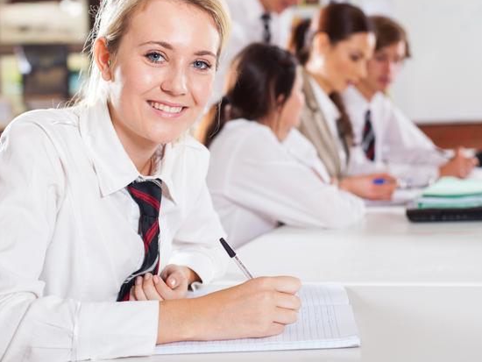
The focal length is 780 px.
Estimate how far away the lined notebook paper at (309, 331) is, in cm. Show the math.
Endpoints: (154, 348), (359, 339)
Real size ≈ 27.5 cm
Size in pixels = √((359 − 154)² + (348 − 339)²) = 205 px
Depth = focal length × real size / size in pixels = 780 × 27.5 / 205 = 104.6 cm
